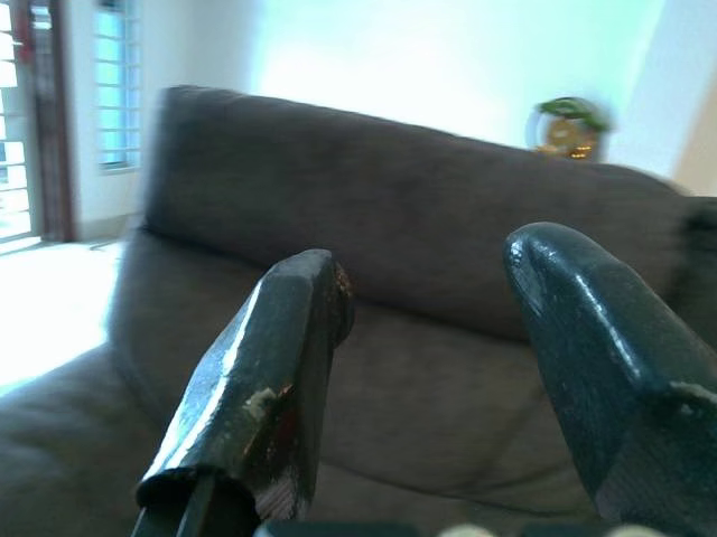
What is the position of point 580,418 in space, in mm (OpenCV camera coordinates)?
(35, 25, 69)

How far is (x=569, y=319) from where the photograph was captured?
71mm

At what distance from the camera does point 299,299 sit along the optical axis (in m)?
0.069

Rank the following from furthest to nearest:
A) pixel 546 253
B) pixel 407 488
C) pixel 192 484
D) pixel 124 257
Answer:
pixel 124 257
pixel 407 488
pixel 546 253
pixel 192 484

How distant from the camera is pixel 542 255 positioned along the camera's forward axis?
0.273 feet

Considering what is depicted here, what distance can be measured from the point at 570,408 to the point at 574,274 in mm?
22

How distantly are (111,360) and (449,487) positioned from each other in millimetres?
455

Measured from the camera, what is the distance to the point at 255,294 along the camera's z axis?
0.235 ft

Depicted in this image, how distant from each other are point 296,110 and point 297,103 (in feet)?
0.071

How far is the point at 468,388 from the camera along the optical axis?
505 mm

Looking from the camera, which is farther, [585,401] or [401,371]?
[401,371]

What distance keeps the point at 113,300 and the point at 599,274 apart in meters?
0.633

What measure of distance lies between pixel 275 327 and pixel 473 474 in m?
0.518

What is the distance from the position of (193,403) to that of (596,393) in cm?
5.6

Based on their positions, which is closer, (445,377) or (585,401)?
(585,401)

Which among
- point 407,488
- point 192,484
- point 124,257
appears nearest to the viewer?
point 192,484

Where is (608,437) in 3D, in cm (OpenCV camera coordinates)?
(3.6, 2.6, 6.2)

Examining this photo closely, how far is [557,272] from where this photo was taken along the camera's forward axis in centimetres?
7.7

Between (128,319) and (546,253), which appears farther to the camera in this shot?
(128,319)

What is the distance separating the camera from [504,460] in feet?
1.633

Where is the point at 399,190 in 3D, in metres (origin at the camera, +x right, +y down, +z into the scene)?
(0.049, -0.071, 0.499)

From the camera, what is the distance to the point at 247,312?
68 millimetres

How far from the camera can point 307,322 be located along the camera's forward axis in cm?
6.5
